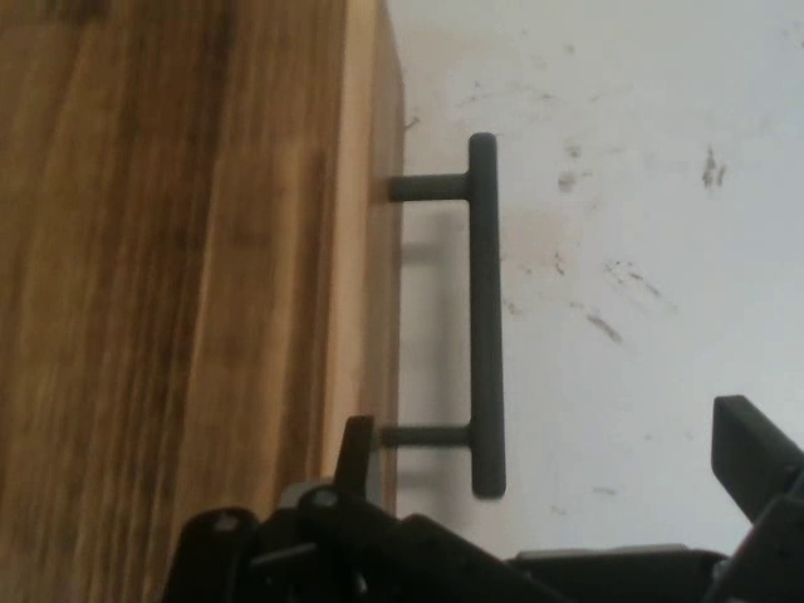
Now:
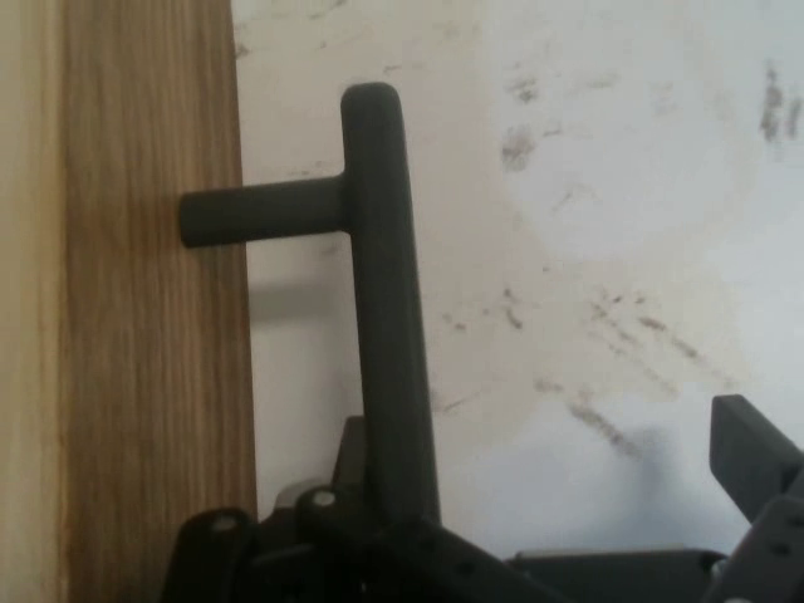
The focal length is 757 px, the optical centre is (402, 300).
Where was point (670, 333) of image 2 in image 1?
[644, 281]
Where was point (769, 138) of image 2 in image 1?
[706, 186]
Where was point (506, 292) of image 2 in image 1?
[556, 255]
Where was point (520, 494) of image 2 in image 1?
[557, 359]
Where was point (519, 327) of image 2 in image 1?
[562, 273]
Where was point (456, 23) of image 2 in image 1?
[537, 114]
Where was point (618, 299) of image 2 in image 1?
[618, 262]
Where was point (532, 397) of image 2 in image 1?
[566, 310]
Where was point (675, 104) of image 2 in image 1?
[656, 164]
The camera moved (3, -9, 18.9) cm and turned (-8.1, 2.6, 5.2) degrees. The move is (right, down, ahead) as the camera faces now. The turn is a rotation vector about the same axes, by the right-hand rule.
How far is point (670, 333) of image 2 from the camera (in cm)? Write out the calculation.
Same point in image 1: (644, 281)
Lens distortion: small
Without the rotation = (644, 281) rotated by (8.1, -2.6, -5.2) degrees = (603, 153)
Disparity in y = 153 − 333 = -180 px
Pixels from centre = 153 − 300 = -147 px
Depth = (focal length × move down − pixels from centre × move ahead) ÷ disparity = (757 × (-9) − (-147) × 18.9) ÷ (-180) = (-6813 − (-2778.3)) ÷ (-180) = -4034.7 ÷ (-180) = 22.4 cm
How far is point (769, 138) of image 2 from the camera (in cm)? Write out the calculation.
Same point in image 1: (706, 186)
Lens distortion: small
Without the rotation = (706, 186) rotated by (8.1, -2.6, -5.2) degrees = (660, 50)
Disparity in x = 660 − 769 = -109 px
Pixels from centre = 660 − 402 = 258 px
Depth = (focal length × move right − pixels from centre × move ahead) ÷ disparity = (757 × 3 − 258 × 18.9) ÷ (-109) = (2271 − 4876.2) ÷ (-109) = -2605.2 ÷ (-109) = 23.9 cm
